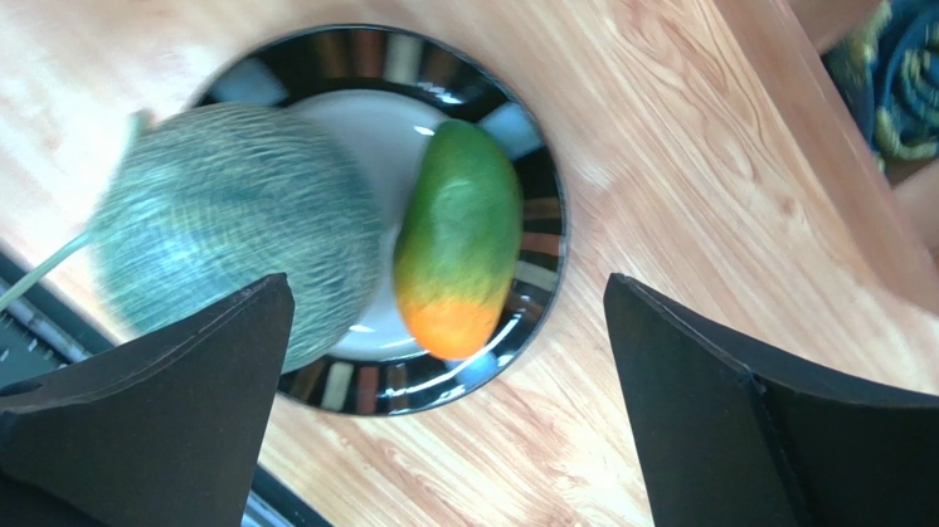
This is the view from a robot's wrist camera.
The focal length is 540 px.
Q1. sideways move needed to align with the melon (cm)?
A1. It's 7.5 cm to the left.

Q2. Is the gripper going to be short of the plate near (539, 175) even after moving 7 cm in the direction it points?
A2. Yes.

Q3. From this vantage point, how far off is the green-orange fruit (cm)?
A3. It's roughly 24.7 cm from the lens.

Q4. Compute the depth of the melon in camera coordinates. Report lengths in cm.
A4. Close to 19.0 cm.

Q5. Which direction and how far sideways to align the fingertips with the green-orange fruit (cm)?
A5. It's 0.7 cm to the right.

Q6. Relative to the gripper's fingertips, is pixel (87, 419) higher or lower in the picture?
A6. Pixel (87, 419) is lower in the picture.

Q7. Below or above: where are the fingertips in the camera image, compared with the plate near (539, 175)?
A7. The fingertips appear below the plate near (539, 175) in the camera image.

